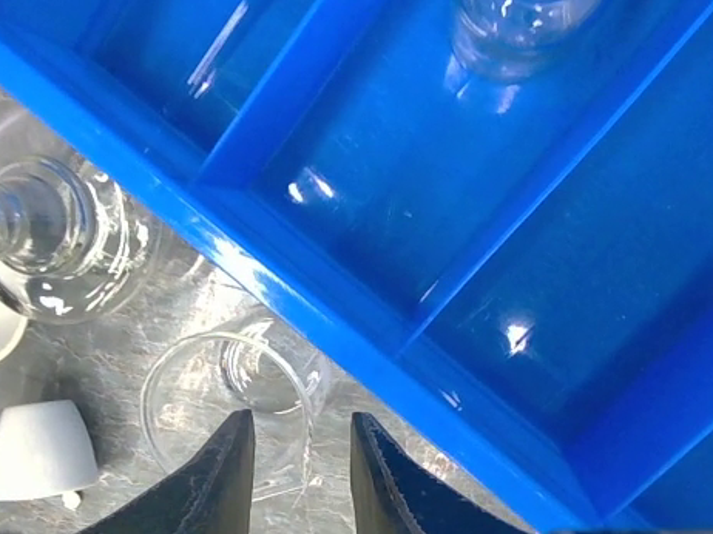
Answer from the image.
- the white cup at (43,451) forward separation from fingertips along the tool axis: 4.6 centimetres
- required lateral move for the white cup at (43,451): left
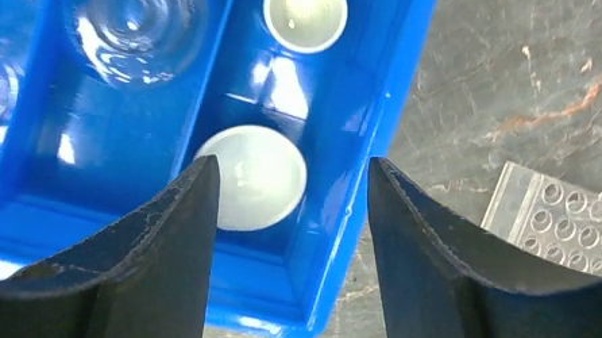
- the blue tray at (84,150) forward separation from fingertips along the tool axis: 9.6 centimetres
- required lateral move for the blue tray at (84,150): left
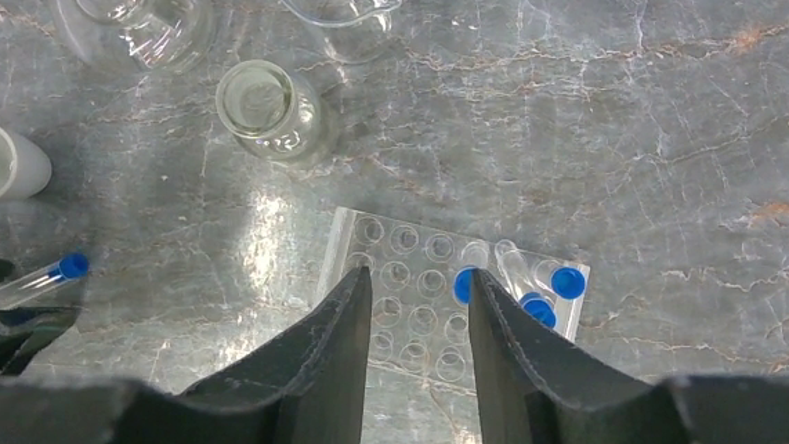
- the blue cap at (569,281) forward separation from fingertips along the tool axis: 4.1 centimetres
- required lateral move for the blue cap at (569,281): right
